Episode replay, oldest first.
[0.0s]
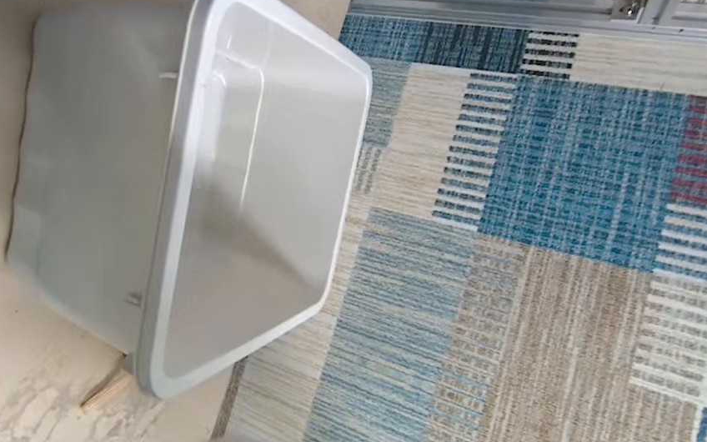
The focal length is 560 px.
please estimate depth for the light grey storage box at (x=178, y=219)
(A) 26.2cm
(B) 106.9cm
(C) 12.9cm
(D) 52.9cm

(A) 26.2cm

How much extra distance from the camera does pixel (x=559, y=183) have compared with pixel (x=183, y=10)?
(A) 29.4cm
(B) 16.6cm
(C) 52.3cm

(C) 52.3cm

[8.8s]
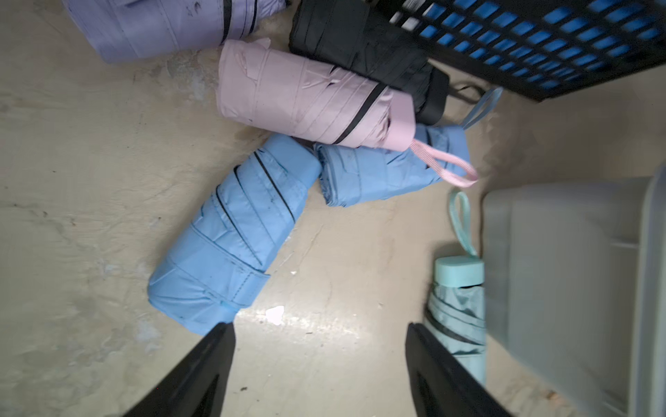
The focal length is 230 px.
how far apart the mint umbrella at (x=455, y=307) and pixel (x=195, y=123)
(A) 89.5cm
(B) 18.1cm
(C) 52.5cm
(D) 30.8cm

(D) 30.8cm

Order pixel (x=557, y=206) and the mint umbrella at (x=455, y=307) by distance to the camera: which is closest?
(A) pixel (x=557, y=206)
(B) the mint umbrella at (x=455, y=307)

(A) pixel (x=557, y=206)

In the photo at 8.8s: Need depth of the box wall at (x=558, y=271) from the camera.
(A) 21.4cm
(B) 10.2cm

(A) 21.4cm

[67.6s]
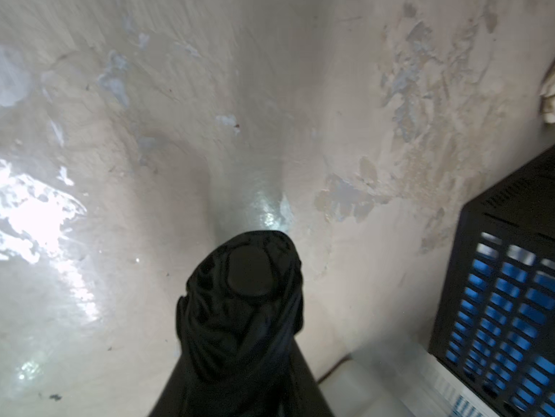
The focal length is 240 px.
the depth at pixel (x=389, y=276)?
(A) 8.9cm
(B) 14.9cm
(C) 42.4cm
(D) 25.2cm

(D) 25.2cm

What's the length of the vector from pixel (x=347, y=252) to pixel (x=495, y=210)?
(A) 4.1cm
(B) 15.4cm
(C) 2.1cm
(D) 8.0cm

(B) 15.4cm

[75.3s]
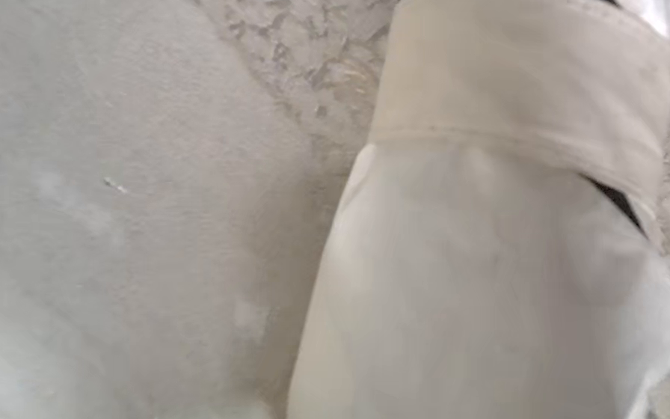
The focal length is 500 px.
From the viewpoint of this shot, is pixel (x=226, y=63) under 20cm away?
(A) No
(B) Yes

(B) Yes

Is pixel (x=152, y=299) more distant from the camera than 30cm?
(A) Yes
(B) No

(B) No

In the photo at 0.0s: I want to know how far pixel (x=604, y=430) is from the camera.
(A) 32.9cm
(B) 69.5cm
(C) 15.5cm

(B) 69.5cm

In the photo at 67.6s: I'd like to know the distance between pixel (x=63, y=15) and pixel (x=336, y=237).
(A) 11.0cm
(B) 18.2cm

(B) 18.2cm

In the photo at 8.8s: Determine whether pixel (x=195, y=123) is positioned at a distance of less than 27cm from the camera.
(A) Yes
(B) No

(A) Yes

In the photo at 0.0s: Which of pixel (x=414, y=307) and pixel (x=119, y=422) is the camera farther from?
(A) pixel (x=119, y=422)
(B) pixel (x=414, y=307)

(B) pixel (x=414, y=307)

